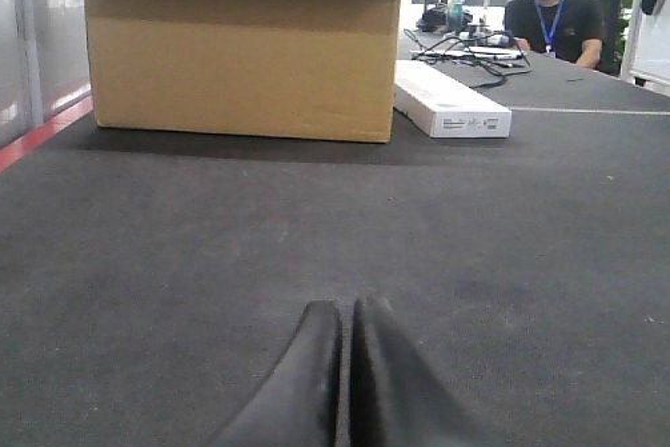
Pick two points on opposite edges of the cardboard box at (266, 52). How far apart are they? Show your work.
True size ≈ 44.8 cm
Edge pixels: (88, 42), (394, 60)
Apparent size = √((394 - 88)² + (60 - 42)²) = 307 px
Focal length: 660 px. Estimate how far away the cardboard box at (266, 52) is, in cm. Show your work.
Depth = focal length · true size / apparent size = 660 · 44.8 / 307 = 96.3 cm
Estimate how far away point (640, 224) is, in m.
0.745
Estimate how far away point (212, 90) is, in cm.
98.9
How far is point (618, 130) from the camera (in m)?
1.220
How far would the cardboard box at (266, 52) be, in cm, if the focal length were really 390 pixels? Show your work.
Depth = focal length · true size / apparent size = 390 · 44.8 / 307 = 56.9 cm
